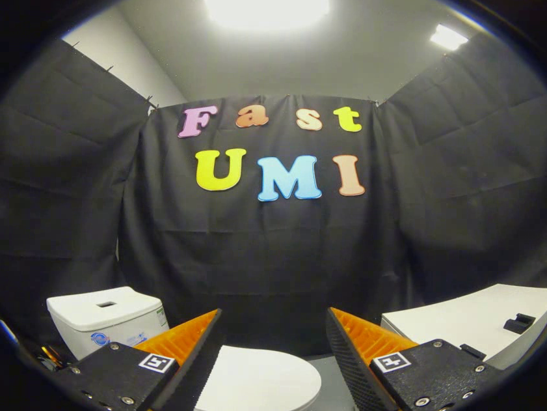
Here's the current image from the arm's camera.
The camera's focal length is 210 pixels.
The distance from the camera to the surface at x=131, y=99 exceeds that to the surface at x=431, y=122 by 23.2 cm.
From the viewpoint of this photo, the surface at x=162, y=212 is 111.1 cm away.
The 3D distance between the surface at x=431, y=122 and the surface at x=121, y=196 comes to 190.4 cm.
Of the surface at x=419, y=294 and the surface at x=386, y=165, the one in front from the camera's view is the surface at x=419, y=294.
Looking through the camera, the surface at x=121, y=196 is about 107.9 cm away.
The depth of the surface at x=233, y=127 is 129.0 cm.
